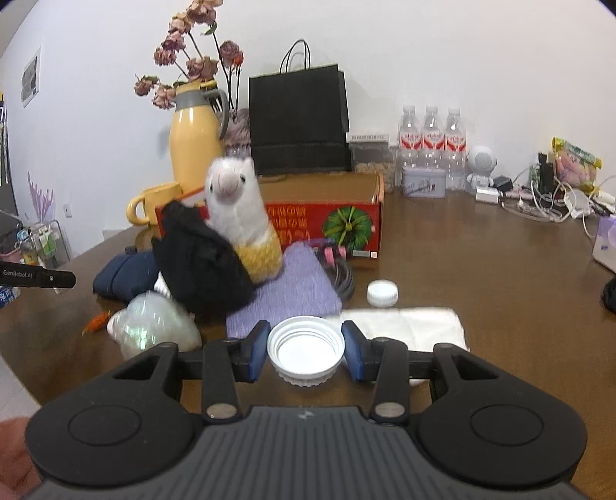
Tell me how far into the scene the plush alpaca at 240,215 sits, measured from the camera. About 0.232 meters.
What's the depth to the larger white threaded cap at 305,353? About 0.121 meters.
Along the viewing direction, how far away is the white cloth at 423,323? About 0.208 meters.
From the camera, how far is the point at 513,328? About 0.198 meters.
